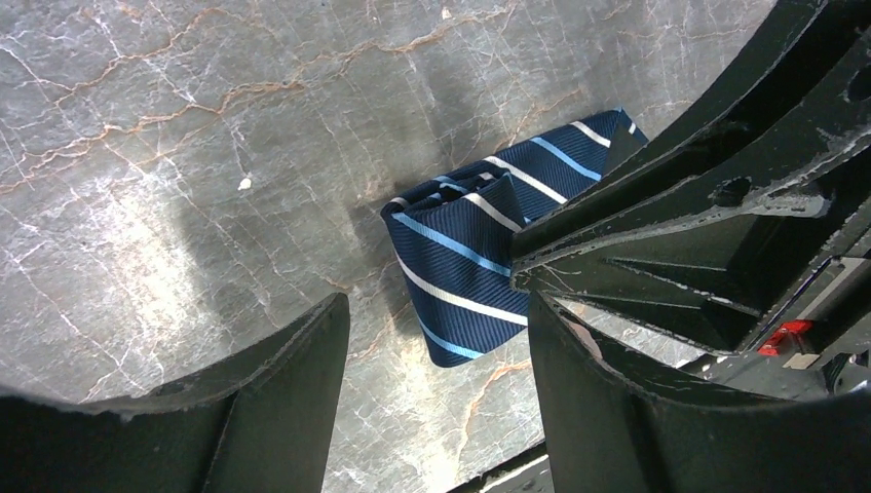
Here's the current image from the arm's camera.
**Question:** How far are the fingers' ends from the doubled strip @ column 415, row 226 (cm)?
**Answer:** 2.7

